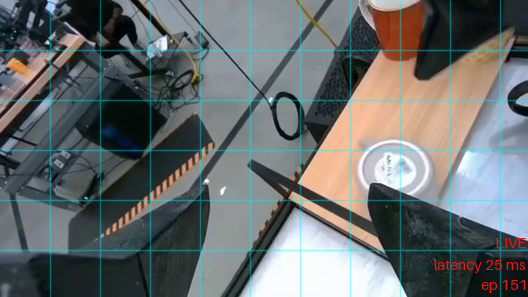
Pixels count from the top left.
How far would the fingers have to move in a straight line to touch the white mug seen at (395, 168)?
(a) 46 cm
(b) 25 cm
(b) 25 cm
